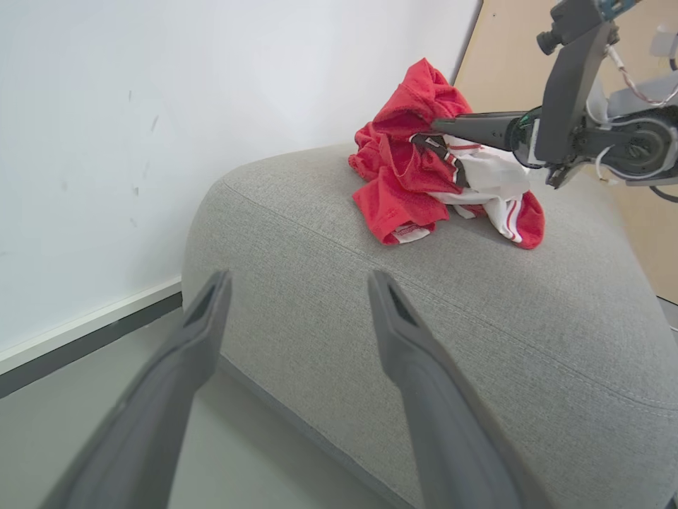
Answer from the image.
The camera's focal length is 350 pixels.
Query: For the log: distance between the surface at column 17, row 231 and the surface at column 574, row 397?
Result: 22 inches
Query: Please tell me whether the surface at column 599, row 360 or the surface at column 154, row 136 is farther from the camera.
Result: the surface at column 154, row 136
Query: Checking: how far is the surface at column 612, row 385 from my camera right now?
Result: 11 inches
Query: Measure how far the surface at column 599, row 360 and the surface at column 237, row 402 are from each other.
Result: 17 inches
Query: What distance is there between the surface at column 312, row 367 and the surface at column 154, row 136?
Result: 14 inches
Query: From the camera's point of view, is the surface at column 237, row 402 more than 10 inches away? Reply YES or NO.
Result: YES
